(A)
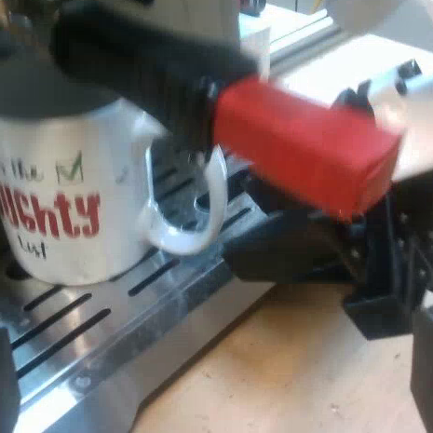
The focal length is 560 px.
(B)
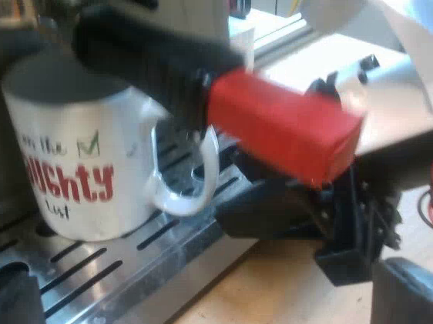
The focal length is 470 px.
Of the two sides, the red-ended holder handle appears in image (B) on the right.
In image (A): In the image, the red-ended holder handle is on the right.
